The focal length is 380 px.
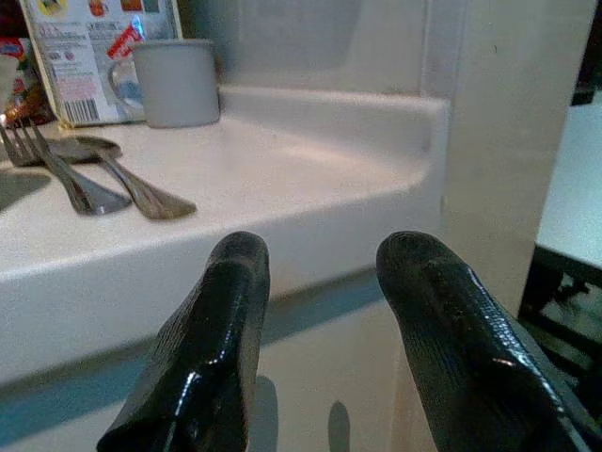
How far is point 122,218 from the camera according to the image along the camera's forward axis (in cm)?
15.0

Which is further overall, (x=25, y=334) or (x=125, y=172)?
(x=125, y=172)

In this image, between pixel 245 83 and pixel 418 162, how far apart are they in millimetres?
252

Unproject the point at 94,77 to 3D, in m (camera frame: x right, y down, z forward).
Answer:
(-0.222, -0.155, 0.413)

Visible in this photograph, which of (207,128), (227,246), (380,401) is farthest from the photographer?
(207,128)

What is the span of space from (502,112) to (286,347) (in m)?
0.161

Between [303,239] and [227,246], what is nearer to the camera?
[227,246]

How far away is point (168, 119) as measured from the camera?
388mm

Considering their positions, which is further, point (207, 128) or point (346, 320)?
point (207, 128)

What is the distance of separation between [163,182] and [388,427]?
0.714 ft

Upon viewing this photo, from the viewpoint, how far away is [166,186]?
0.190m

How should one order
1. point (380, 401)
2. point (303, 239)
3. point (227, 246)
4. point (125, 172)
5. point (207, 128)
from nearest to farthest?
1. point (227, 246)
2. point (303, 239)
3. point (125, 172)
4. point (380, 401)
5. point (207, 128)

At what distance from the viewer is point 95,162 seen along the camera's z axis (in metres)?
0.241

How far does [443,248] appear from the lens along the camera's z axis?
0.088 meters

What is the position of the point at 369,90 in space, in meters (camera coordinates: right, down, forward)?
(0.040, -0.075, 0.222)

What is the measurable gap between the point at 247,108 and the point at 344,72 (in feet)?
0.509

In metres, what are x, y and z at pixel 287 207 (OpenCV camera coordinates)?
(-0.005, -0.005, 0.155)

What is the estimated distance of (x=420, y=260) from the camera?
83 mm

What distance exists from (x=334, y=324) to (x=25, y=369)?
0.435 ft

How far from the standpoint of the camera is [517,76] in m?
0.189

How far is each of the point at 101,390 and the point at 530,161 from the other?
0.243 m

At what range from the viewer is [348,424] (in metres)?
0.239

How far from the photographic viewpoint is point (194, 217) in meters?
0.150
